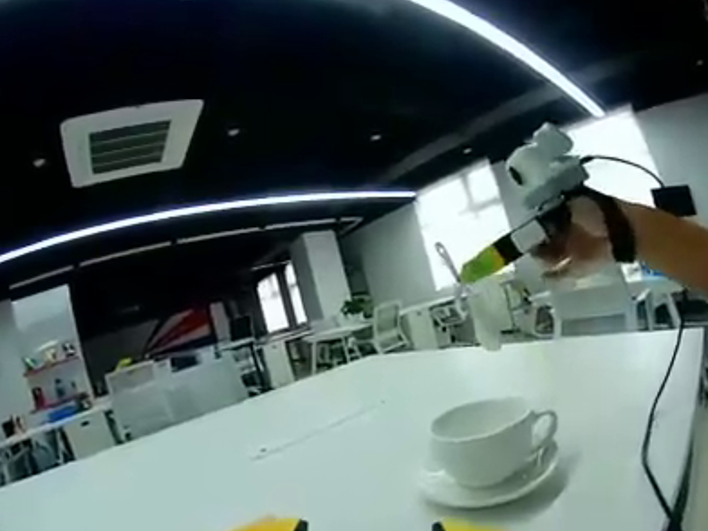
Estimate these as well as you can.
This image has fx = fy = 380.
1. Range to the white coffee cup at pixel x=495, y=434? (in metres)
Maybe 0.285m.
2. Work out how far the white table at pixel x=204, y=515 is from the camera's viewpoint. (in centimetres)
The white table at pixel x=204, y=515 sits about 36.7cm away.
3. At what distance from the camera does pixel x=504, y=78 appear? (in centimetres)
Maybe 323.6cm.
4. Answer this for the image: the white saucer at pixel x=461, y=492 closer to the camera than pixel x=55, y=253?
yes
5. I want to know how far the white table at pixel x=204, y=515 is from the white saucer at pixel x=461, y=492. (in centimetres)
That's roughly 31.2cm.
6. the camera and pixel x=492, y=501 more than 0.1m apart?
yes
